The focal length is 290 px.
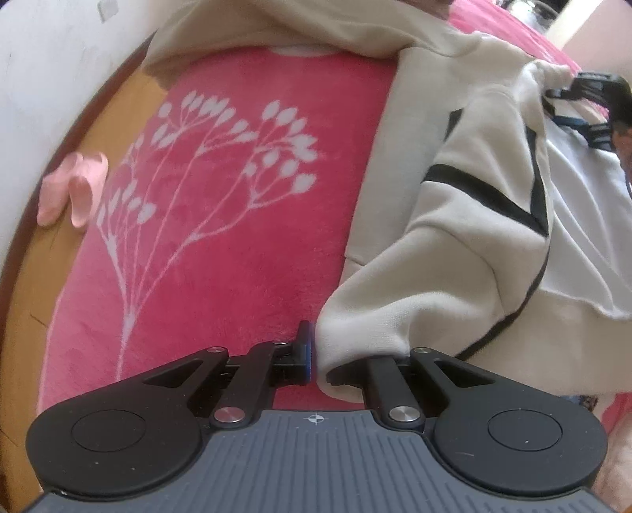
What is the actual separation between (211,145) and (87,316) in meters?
0.141

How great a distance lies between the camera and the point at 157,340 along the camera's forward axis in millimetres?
144

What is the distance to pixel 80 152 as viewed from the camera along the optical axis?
653 mm

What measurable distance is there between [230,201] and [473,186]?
141 mm

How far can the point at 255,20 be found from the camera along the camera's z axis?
0.652ft

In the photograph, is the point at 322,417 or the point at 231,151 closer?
the point at 322,417

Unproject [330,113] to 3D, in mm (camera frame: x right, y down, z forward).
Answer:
(9, -110, 201)

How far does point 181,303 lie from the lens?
0.152 m

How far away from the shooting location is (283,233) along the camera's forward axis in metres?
0.171

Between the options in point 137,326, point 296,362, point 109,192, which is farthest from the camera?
point 109,192

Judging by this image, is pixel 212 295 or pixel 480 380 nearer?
pixel 480 380

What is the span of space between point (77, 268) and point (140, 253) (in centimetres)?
6.2

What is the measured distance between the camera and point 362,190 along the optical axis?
17.7 centimetres

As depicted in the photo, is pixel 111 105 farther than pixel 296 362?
Yes

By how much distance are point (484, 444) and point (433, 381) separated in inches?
1.09

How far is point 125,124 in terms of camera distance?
701mm

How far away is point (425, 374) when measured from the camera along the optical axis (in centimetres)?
7.9

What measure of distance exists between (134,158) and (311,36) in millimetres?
186

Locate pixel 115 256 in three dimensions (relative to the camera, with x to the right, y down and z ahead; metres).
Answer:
(-0.130, -0.003, 0.159)

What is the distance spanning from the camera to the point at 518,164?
0.480 ft

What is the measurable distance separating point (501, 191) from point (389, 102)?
0.111 metres

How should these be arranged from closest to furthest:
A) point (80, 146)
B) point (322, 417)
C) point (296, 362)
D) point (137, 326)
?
point (322, 417) < point (296, 362) < point (137, 326) < point (80, 146)

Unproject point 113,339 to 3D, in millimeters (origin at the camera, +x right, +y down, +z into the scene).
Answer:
(-121, 47, 142)
